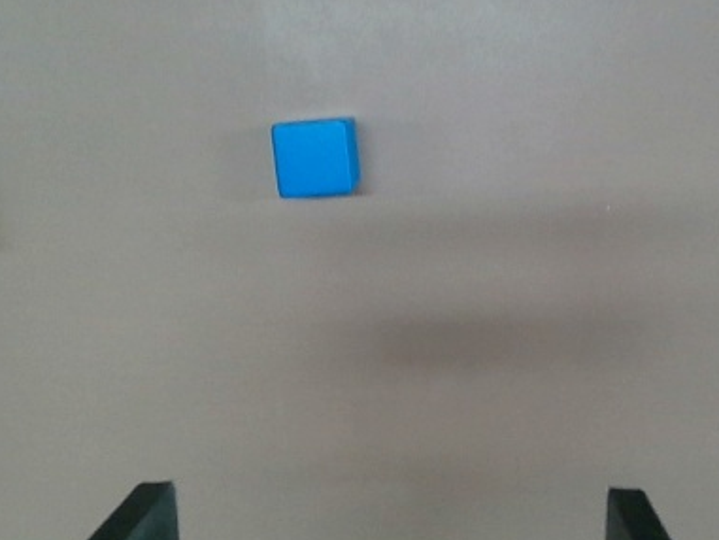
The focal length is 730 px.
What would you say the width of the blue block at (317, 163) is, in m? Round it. roughly 0.06 m
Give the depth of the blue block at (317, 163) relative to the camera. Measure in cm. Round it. roughly 48 cm
